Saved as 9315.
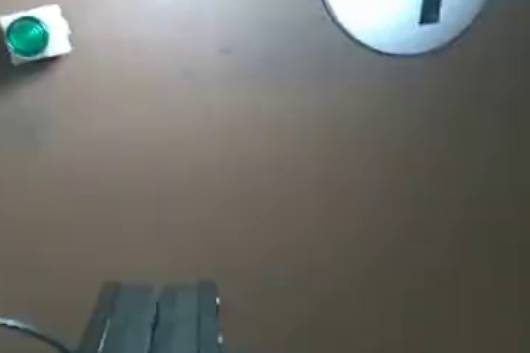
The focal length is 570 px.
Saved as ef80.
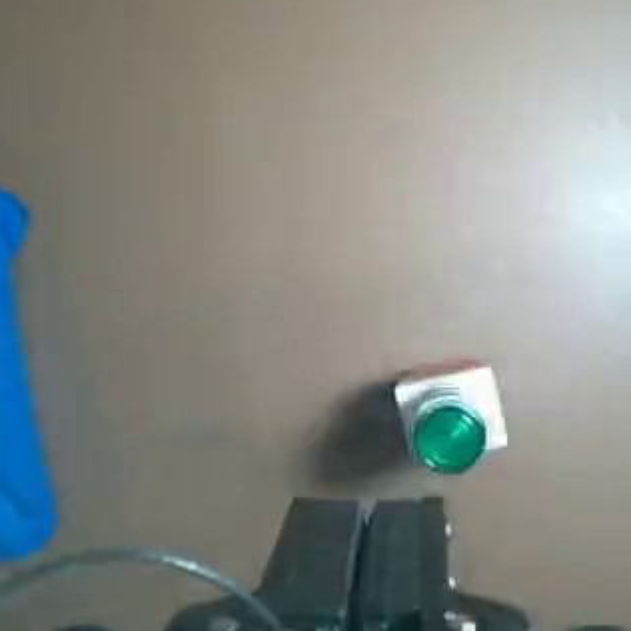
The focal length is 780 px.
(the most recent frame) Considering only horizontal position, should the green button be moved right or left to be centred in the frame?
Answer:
left
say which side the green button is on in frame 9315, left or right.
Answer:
left
